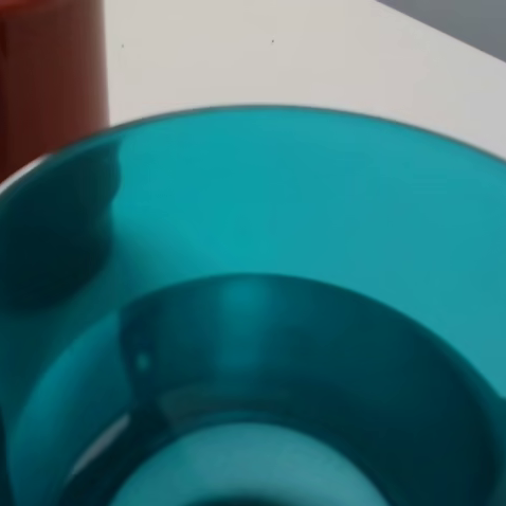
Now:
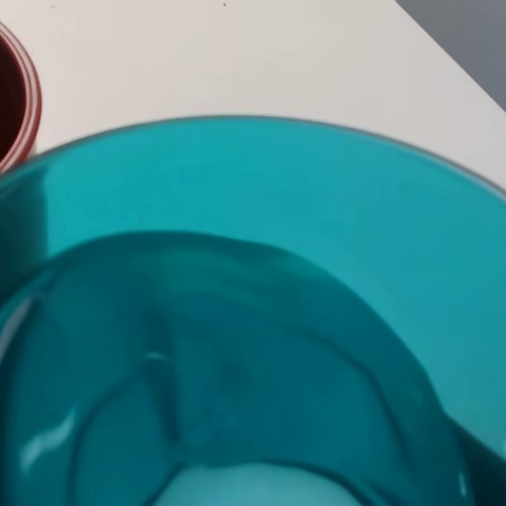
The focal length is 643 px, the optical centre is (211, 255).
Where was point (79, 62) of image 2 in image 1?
[152, 93]
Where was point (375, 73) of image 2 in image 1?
[437, 78]
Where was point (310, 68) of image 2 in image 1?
[371, 80]
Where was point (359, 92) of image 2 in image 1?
[424, 92]
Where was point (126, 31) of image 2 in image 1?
[193, 70]
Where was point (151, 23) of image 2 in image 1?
[215, 63]
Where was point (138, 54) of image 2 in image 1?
[204, 83]
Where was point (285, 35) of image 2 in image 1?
[342, 61]
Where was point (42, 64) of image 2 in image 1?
[118, 96]
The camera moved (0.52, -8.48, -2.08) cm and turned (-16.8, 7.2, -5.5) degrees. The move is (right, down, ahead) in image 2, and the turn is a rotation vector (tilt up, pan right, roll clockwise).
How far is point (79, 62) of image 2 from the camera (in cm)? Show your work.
Match in image 1: (152, 93)
Lens distortion: small
With the camera's turn undone = (152, 93) rotated by (16.8, -7.2, 5.5) degrees = (84, -147)
Disparity in y = -147 - 62 = -209 px
Pixels from centre = -147 - 255 = -402 px
Depth = (focal length * move down - pixels from centre * move ahead) / disparity = (643 * (-8.48) - (-402) * (-2.08)) / (-209) = (-5452.64 - 836.16) / (-209) = -6288.8 / (-209) = 30.1 cm
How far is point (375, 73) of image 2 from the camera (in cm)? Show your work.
Match in image 1: (437, 78)
Lens distortion: small
With the camera's turn undone = (437, 78) rotated by (16.8, -7.2, 5.5) degrees = (399, -115)
Disparity in y = -115 - 73 = -188 px
Pixels from centre = -115 - 255 = -370 px
Depth = (focal length * move down - pixels from centre * move ahead) / disparity = (643 * (-8.48) - (-370) * (-2.08)) / (-188) = (-5452.64 - 769.6) / (-188) = -6222.24 / (-188) = 33.1 cm
